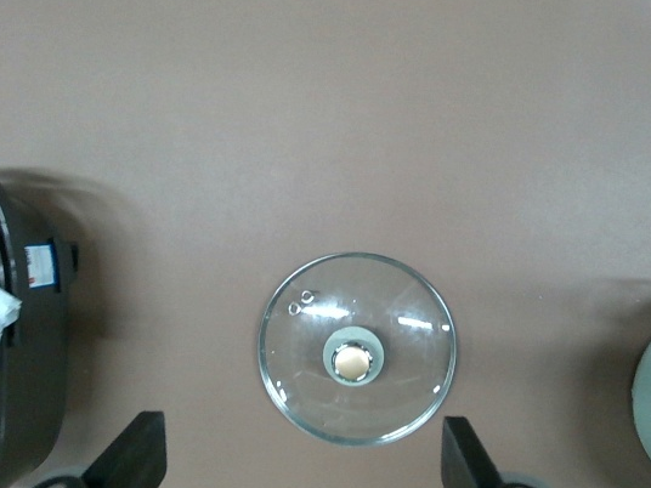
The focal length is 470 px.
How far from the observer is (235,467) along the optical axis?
0.591m

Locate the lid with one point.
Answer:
(357, 349)

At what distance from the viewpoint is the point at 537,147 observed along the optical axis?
0.549m

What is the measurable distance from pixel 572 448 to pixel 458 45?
501 millimetres

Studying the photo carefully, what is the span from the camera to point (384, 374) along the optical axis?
0.571 m

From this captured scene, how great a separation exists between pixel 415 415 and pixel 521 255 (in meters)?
0.233

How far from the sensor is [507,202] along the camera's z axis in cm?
55.4

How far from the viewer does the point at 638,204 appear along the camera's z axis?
53.9 cm

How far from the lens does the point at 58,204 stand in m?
0.605

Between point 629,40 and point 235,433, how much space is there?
0.666 m

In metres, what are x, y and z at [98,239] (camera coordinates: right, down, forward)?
(-0.288, -0.005, 0.601)

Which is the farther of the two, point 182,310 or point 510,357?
point 182,310

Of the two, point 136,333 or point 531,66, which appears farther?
point 136,333

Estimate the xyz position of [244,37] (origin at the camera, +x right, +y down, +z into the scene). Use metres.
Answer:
(-0.098, -0.250, 0.579)

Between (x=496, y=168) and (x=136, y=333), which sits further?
(x=136, y=333)

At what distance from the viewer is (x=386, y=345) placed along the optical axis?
0.570 metres

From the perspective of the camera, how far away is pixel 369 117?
56.7 centimetres

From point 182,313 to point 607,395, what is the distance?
528 millimetres
